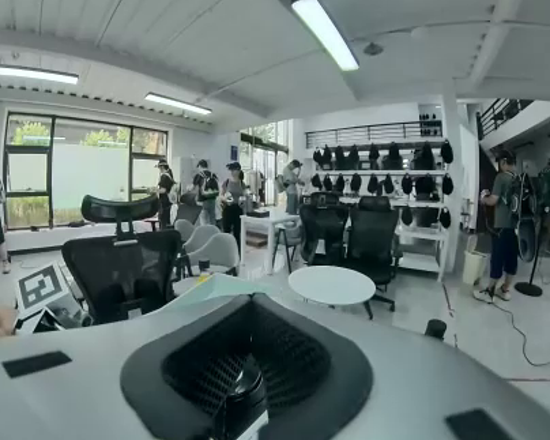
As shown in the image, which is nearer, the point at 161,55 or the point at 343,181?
the point at 161,55

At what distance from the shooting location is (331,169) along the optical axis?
310.3 cm

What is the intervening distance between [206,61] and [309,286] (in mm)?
2832

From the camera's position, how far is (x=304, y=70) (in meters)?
2.424

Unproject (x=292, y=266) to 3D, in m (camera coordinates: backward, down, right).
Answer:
(-3.030, 0.679, 0.252)

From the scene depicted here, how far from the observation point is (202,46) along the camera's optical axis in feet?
5.959

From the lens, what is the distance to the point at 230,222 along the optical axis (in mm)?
3079

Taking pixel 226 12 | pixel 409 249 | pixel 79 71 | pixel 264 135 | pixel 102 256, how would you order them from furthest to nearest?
1. pixel 264 135
2. pixel 409 249
3. pixel 79 71
4. pixel 226 12
5. pixel 102 256

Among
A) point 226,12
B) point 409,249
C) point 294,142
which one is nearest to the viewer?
point 226,12

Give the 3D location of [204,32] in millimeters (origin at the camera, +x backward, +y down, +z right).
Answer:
(-1570, -1970, -699)

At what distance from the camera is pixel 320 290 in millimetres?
1096

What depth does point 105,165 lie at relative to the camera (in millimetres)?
3375

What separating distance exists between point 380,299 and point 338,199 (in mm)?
1118

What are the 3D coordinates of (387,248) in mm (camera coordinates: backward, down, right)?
(-2050, 311, 1165)

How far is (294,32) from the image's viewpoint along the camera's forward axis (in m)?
1.646

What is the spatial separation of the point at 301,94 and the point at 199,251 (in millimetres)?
3126

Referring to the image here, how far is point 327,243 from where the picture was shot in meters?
2.142

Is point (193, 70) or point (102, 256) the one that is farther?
point (193, 70)

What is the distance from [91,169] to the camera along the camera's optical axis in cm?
316.9

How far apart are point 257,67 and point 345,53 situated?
128.6 centimetres

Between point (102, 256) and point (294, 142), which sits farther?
point (294, 142)

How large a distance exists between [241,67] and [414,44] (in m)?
2.209

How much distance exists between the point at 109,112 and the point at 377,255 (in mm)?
5037
